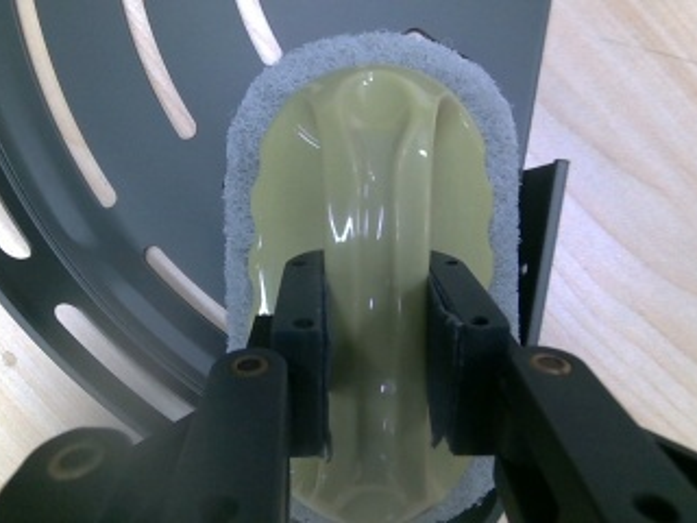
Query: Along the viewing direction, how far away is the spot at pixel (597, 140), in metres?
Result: 0.164
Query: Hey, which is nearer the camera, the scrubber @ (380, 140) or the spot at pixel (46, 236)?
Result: scrubber @ (380, 140)
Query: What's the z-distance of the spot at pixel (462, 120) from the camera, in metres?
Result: 0.103
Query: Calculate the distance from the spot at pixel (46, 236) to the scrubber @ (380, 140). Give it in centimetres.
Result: 14.8
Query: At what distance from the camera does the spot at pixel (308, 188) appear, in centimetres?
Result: 10.1
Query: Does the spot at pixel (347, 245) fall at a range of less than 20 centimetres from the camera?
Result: yep
